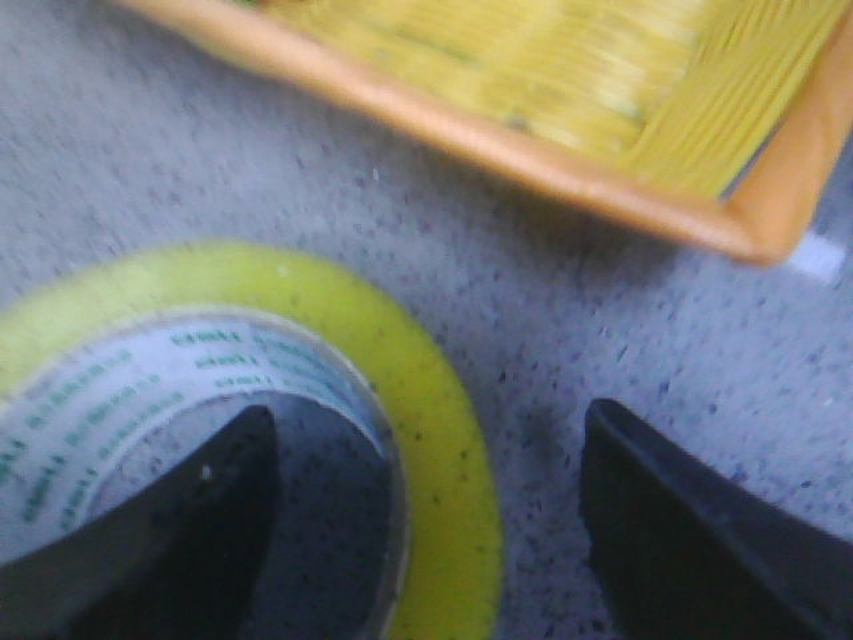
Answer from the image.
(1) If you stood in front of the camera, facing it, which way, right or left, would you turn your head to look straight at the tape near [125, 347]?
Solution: Right
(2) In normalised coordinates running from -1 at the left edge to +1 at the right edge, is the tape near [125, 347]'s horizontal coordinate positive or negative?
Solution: Negative
